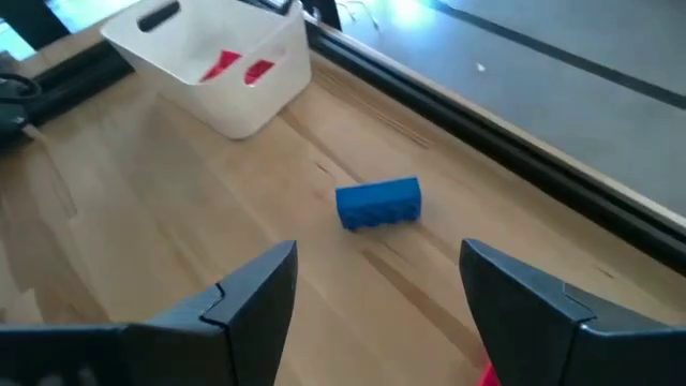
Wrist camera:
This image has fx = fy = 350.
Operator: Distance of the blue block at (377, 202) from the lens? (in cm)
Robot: Approximately 25.8 cm.
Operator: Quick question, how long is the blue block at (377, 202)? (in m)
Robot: 0.063 m or so.
